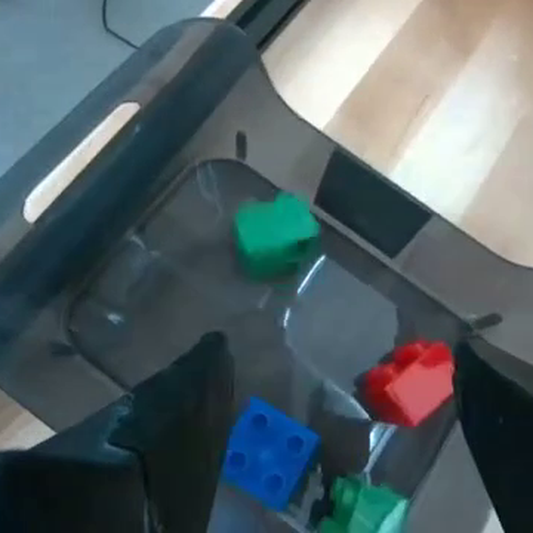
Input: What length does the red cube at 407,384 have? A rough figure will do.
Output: 4 cm.
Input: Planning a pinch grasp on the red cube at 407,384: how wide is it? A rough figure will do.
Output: 3 cm.
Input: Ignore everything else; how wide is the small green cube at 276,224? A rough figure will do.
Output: 3 cm.
